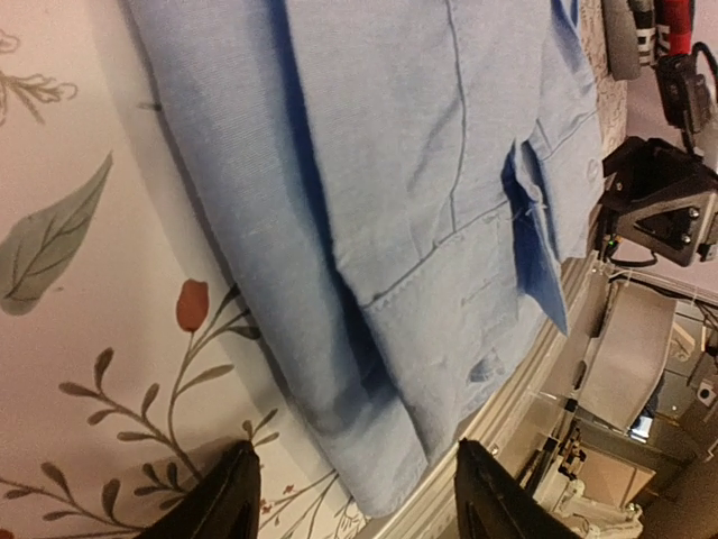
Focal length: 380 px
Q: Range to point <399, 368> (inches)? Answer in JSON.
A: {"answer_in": 3.6}
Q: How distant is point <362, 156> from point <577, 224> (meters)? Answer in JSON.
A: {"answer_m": 0.152}
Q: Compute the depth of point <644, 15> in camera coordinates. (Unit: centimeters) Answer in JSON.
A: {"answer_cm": 26.3}
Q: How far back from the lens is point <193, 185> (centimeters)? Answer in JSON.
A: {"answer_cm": 6.7}
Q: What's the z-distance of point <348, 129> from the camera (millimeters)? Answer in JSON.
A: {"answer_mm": 71}
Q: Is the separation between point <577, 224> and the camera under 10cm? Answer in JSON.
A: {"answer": false}
